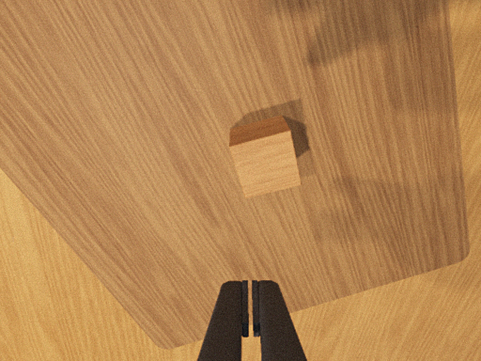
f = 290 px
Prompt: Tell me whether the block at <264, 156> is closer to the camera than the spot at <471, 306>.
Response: yes

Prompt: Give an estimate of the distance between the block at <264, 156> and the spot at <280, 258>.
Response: 0.138 m

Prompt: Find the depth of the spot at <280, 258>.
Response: 0.299 m

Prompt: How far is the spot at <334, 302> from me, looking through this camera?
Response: 0.333 m

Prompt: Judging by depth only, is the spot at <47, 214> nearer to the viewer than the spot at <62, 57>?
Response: no

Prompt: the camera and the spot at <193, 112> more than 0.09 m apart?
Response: yes

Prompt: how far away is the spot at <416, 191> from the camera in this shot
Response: 0.266 m

